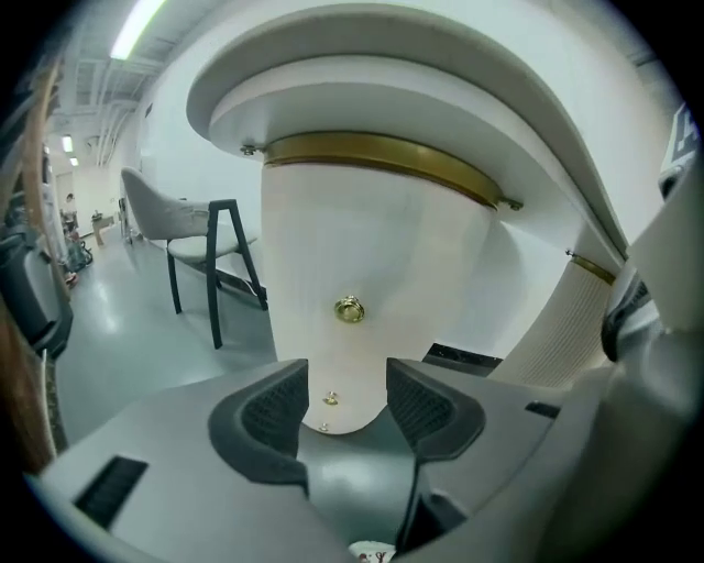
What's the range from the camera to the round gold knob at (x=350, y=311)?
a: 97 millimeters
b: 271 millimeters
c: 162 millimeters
c
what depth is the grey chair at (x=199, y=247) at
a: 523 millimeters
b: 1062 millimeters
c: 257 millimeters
a
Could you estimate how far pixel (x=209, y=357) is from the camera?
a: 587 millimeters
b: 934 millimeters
a
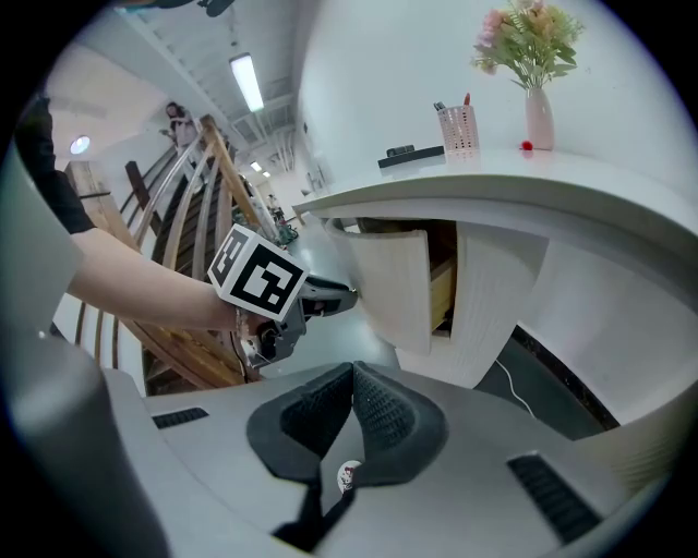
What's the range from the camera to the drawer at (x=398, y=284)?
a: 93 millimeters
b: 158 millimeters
b
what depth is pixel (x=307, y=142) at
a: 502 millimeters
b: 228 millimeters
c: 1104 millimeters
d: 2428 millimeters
d
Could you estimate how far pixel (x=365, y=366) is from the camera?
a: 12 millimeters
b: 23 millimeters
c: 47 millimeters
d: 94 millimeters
d
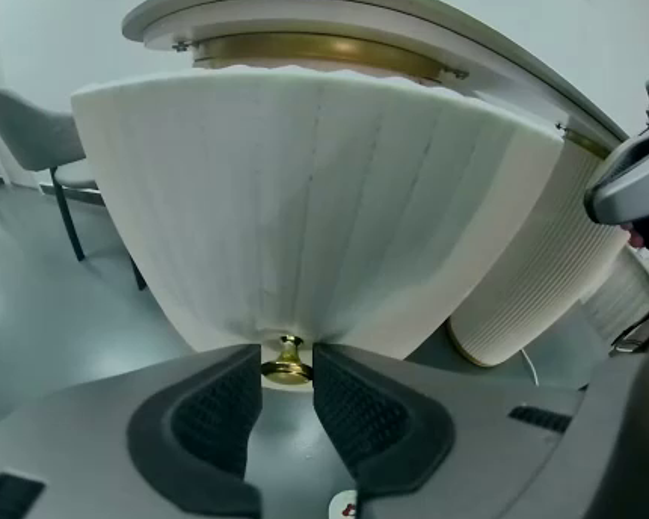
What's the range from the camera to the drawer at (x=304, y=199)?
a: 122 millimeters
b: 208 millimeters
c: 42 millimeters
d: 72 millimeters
d
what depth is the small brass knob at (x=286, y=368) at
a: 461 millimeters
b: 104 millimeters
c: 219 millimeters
b
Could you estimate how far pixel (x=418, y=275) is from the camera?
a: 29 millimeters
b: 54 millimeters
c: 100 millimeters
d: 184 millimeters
c
